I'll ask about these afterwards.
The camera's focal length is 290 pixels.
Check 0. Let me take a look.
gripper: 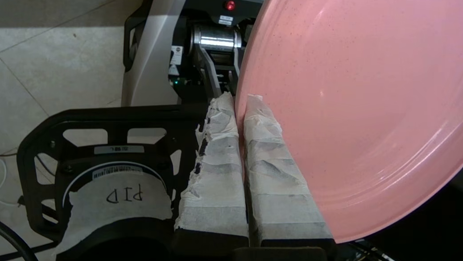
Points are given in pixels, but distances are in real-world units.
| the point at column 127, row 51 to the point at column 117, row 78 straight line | 25.6 centimeters. |
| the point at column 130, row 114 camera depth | 28.1 centimeters. |
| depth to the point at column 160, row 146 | 30.3 centimeters. |
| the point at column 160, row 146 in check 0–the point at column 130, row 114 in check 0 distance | 4.6 centimeters. |
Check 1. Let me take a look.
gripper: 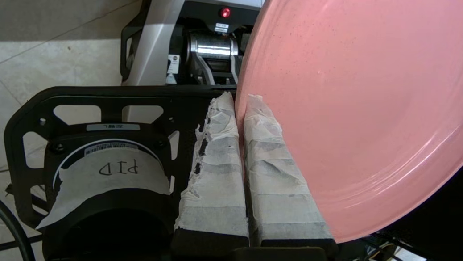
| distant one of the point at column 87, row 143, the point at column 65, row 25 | The point at column 65, row 25. |
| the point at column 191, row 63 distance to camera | 88.9 centimeters. |
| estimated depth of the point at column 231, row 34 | 93.5 centimeters. |
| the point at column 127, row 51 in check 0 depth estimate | 85.5 centimeters. |
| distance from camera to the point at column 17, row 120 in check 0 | 102.0 centimeters. |
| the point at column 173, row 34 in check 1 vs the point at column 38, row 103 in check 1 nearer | The point at column 38, row 103 in check 1. |
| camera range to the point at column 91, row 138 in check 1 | 21.7 centimeters. |
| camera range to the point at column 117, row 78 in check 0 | 107.8 centimeters. |
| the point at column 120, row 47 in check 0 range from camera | 102.5 centimeters. |
